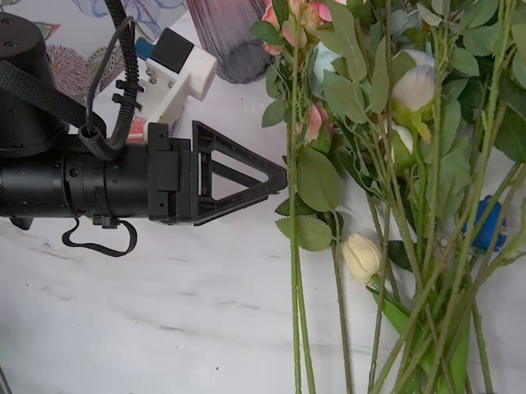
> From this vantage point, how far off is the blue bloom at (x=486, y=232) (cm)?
Roughly 27.9 centimeters.
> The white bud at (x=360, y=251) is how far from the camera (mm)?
Roughly 293 millimeters.
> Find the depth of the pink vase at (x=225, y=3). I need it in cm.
39.6 centimeters, roughly.
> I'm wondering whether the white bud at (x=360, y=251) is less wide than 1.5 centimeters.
No.
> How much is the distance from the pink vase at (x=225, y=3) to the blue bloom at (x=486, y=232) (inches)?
Approximately 14.7 inches.
